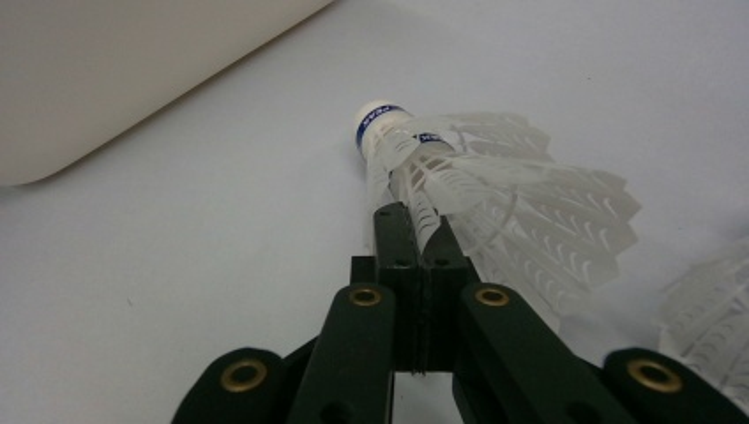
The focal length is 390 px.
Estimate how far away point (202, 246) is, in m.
0.15
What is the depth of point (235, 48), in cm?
21.1
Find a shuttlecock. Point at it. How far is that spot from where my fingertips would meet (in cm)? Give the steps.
Where the fingertips would meet: at (404, 234), depth ~ 11.2 cm
Shuttlecock: at (539, 212), depth ~ 11.8 cm
Ahead = object depth - fingertip depth = 11.8 - 11.2 = 0.6 cm
Right of the fingertips ~ 4.2 cm
Down from the fingertips ~ -0.6 cm
Total distance = sqrt(ahead**2 + right**2 + down**2) = sqrt(0.6**2 + 4.2**2 + (-0.6)**2) = 4.3 cm
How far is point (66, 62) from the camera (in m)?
0.16
